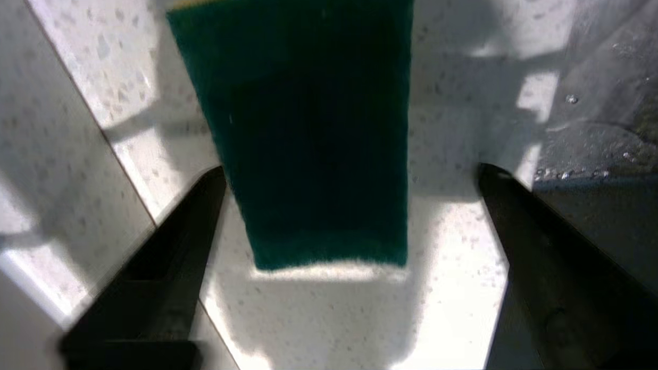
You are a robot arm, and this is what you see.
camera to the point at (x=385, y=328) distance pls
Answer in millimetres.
About 190 mm.
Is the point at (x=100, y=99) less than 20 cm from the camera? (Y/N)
Y
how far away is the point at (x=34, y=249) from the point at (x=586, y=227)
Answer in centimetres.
About 47 cm, straight-line.
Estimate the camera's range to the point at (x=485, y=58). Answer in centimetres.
The depth is 10 cm.
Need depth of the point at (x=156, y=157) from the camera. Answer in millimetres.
It's 126 mm away.
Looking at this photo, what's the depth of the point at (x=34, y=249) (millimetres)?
I'd say 97 mm.
